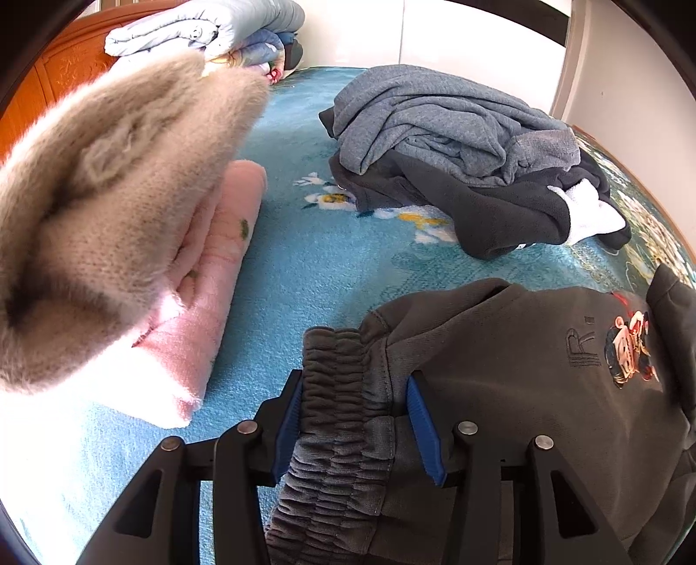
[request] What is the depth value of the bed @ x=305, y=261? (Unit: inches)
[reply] about 7.8 inches
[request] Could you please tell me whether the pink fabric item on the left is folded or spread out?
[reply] Folded
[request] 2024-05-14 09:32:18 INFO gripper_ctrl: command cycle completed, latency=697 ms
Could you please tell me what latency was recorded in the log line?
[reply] 697 ms
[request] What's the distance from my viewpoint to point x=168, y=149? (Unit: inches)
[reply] about 2.5 inches
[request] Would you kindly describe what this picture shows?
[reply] A two-jawed gripper is at the elasticated edge of a dark grey garment on a blue floral bedspread, with other clothes and folded fabrics around it.
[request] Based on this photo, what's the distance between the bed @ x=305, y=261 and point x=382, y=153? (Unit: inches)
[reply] about 4.7 inches
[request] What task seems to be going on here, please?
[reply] Sorting or folding laundry
